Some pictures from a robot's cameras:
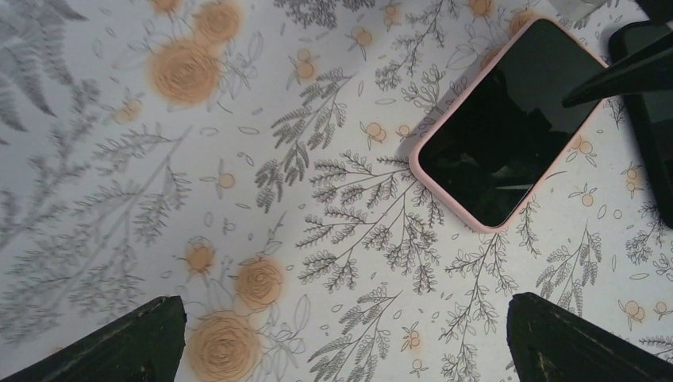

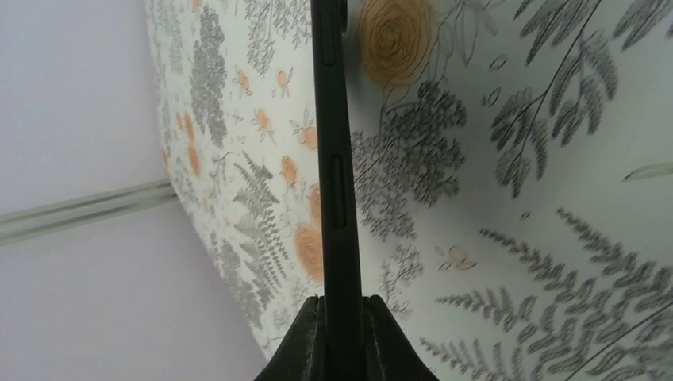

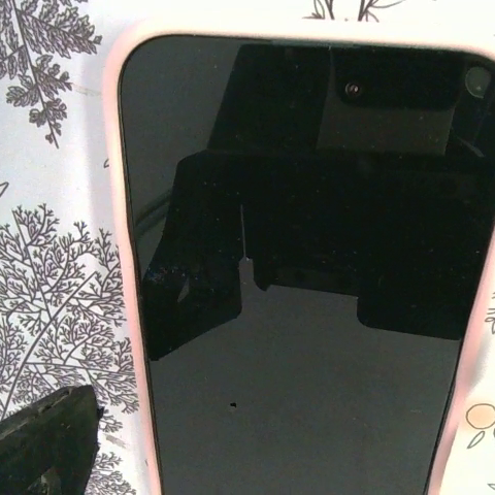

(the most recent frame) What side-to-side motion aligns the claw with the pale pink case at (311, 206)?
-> right: 0.1 cm
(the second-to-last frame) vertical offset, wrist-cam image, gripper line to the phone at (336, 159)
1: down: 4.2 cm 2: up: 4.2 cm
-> 2: up: 4.2 cm
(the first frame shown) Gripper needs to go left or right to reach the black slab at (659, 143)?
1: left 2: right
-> 2: right
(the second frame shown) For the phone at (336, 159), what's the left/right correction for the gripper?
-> left: 0.2 cm
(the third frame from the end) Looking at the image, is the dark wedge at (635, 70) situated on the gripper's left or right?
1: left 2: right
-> 2: right
